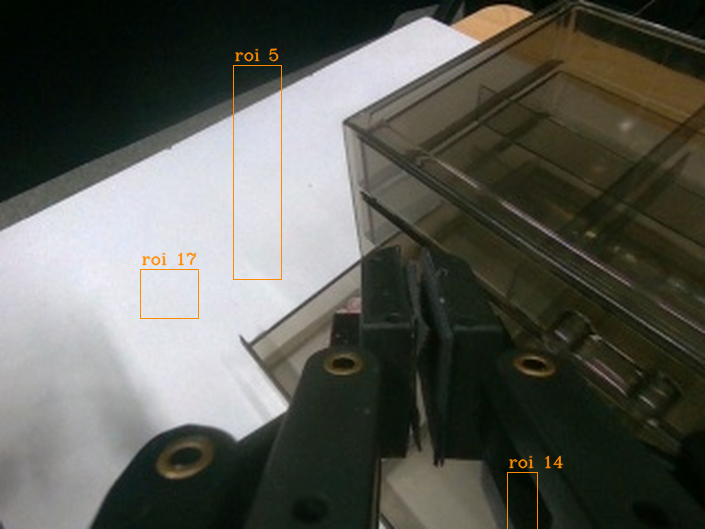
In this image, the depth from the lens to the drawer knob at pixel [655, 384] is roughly 4.7in.
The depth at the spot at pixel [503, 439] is 2.7in.
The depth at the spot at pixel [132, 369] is 9.5in.
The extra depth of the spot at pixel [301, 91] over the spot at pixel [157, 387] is 5.4in.
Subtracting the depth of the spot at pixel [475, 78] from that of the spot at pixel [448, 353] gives -4.7in.
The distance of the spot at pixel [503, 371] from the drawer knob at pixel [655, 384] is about 3.1in.
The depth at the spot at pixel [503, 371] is 2.6in.
